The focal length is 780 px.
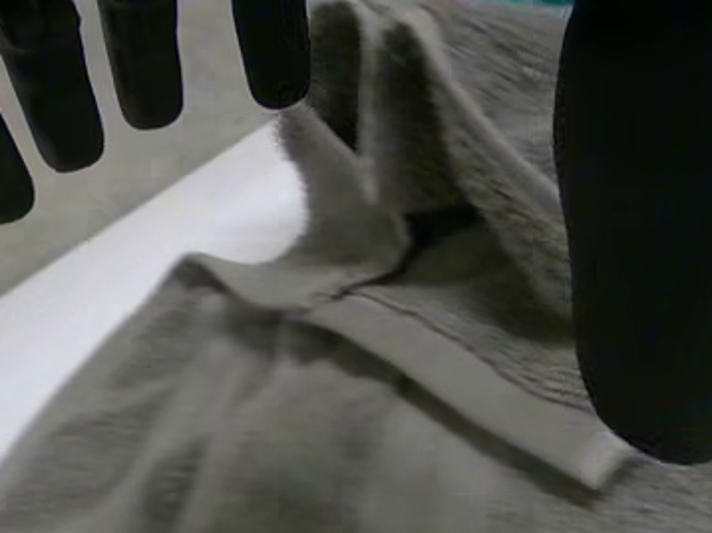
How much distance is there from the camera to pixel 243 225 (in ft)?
1.772

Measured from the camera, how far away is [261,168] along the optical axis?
0.688 metres

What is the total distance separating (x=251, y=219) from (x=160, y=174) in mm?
263

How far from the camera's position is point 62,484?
302mm

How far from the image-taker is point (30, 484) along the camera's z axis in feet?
1.010

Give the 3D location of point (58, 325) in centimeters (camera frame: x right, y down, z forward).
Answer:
(-19.9, 3.9, 50.5)

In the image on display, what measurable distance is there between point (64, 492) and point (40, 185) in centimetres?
44.8

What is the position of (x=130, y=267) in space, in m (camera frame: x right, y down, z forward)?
(-0.166, 0.001, 0.563)

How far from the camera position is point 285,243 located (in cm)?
47.5

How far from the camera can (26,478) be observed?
312 mm

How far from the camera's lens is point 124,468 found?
29.9 cm

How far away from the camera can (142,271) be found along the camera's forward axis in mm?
544

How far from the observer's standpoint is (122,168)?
74.3 centimetres

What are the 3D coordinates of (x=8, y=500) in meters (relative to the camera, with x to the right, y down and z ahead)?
(-0.144, 0.097, 0.304)
